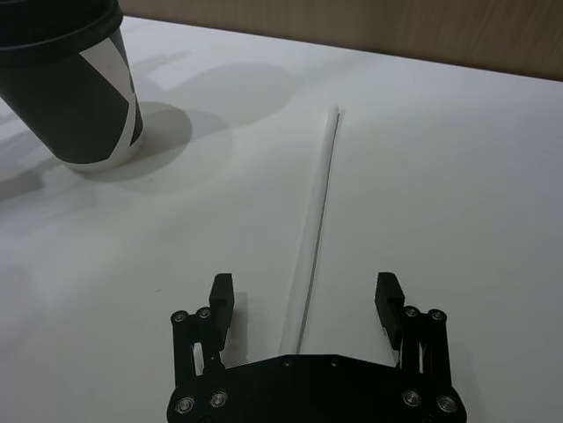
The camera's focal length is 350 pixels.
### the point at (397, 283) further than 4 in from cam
Yes

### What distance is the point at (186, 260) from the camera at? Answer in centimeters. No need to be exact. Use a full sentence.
The z-distance from the camera to the point at (186, 260) is 20 cm.

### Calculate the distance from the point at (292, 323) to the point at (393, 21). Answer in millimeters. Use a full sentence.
The straight-line distance between the point at (292, 323) and the point at (393, 21) is 299 mm.

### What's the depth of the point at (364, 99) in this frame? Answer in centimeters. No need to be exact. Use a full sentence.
From where the picture was taken, the point at (364, 99) is about 31 cm away.

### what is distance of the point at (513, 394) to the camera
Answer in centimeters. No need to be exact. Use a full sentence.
The range from the camera to the point at (513, 394) is 16 cm.

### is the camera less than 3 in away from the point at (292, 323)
No

